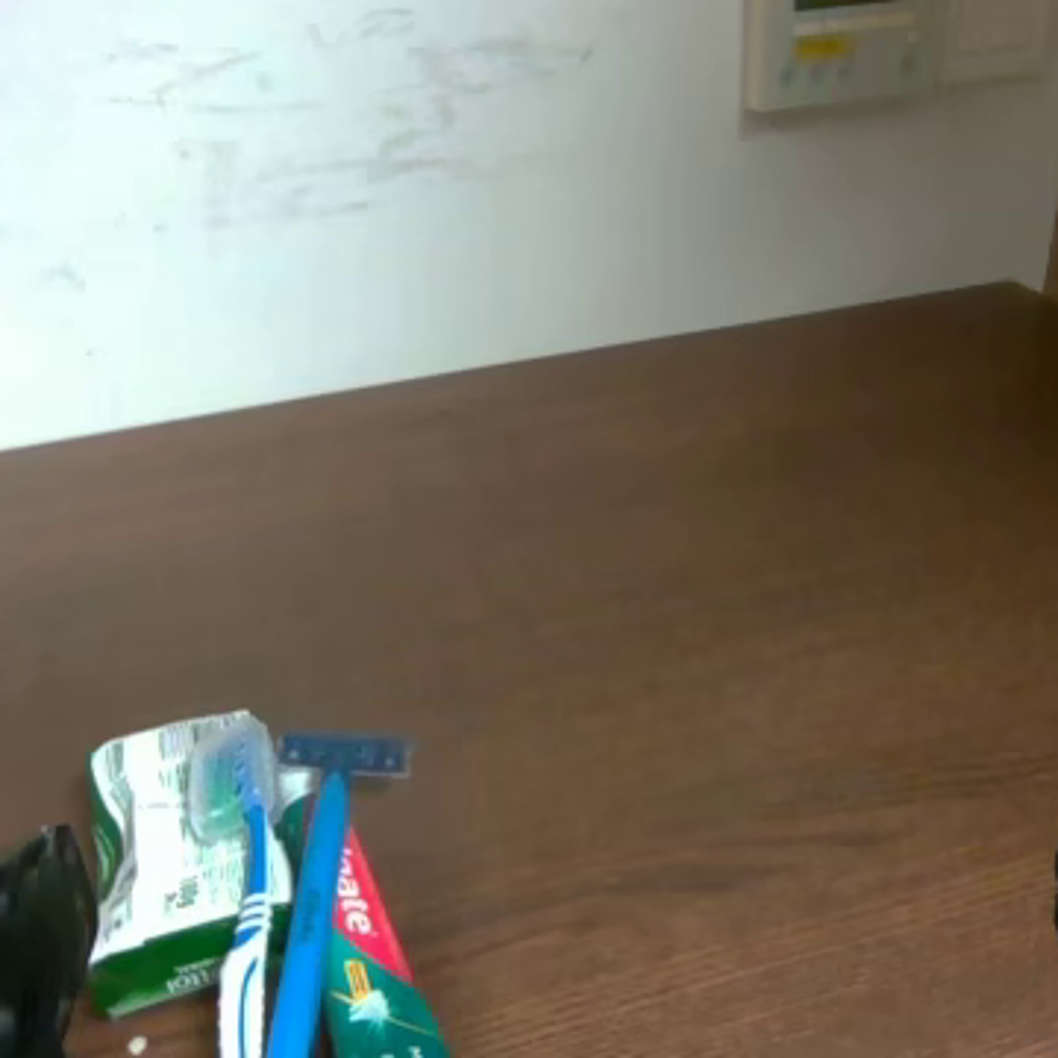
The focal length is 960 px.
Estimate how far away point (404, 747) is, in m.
0.315
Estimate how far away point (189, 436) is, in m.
0.577
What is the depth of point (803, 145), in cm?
61.9
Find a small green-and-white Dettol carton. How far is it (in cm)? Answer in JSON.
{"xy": [174, 877], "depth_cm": 26.8}
